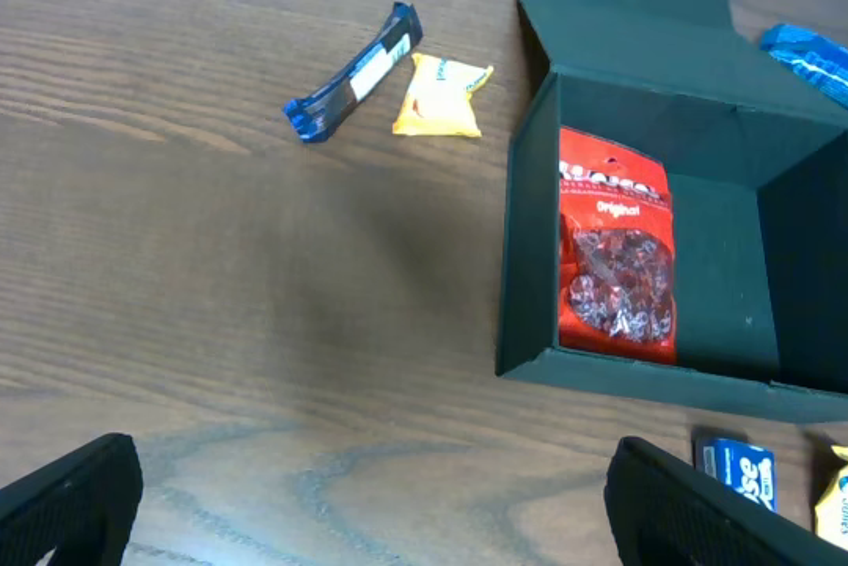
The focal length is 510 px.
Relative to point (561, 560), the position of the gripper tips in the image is higher.
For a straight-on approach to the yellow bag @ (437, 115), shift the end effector 5 cm to the right and 2 cm up.
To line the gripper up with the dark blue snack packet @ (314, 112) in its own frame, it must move 2 cm up.
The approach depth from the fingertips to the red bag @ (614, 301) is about 20 cm.
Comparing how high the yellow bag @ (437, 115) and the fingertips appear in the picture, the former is higher.
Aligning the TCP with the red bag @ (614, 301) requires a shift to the right.
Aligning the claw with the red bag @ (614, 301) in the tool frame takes 15 cm to the right and 7 cm down.
